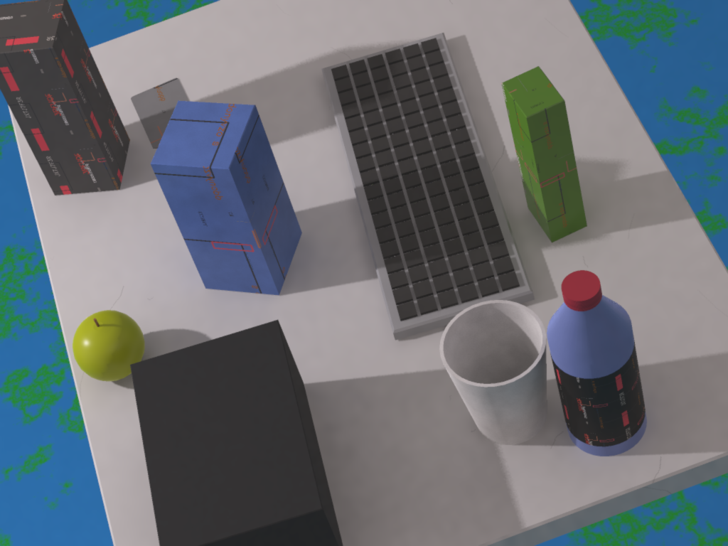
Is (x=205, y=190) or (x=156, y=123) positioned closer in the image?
(x=205, y=190)

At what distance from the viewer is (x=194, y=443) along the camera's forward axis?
1.499 meters

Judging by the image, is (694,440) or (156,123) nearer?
(694,440)

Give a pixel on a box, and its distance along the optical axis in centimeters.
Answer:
[227,196], 160.4 centimeters

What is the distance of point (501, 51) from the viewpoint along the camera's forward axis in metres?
1.848

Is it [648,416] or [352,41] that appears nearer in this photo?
[648,416]

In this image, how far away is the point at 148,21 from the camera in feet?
10.833

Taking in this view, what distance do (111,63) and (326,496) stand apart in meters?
0.655

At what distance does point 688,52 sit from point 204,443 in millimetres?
1693

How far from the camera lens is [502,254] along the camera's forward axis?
5.446 ft

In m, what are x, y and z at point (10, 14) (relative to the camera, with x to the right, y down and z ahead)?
(-0.334, -0.244, 1.728)

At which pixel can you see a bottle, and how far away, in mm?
(596, 368), 1428 mm

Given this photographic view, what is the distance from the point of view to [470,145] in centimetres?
175.3

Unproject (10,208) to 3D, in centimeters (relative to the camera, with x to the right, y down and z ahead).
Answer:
(-59.4, -10.8, 307.6)

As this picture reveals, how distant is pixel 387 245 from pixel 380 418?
18.2 centimetres

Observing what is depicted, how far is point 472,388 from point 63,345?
1.494 meters

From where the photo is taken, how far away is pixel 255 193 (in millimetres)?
1632

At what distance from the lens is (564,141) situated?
159.0cm

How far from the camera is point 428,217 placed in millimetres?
1706
